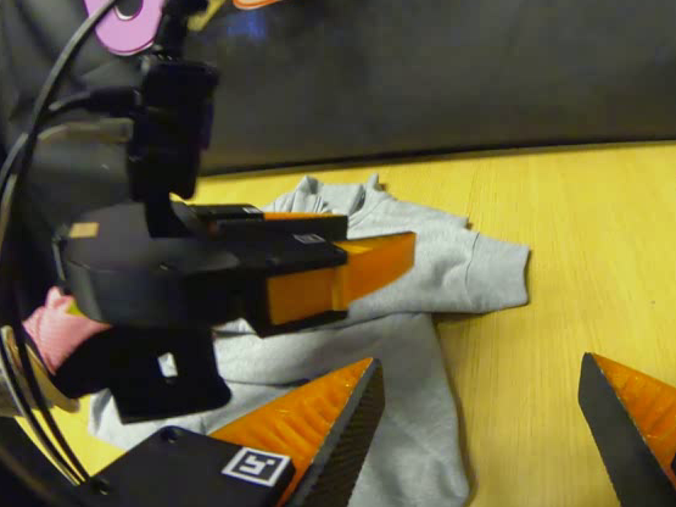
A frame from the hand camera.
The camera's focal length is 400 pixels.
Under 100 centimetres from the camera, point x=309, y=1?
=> yes
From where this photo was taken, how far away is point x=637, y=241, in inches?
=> about 13.7 inches
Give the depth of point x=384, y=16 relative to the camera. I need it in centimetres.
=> about 46.2 centimetres
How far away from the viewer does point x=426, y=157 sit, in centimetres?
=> about 61.9 centimetres
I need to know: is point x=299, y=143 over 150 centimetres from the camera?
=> no
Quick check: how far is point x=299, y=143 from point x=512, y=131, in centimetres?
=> about 36.5 centimetres
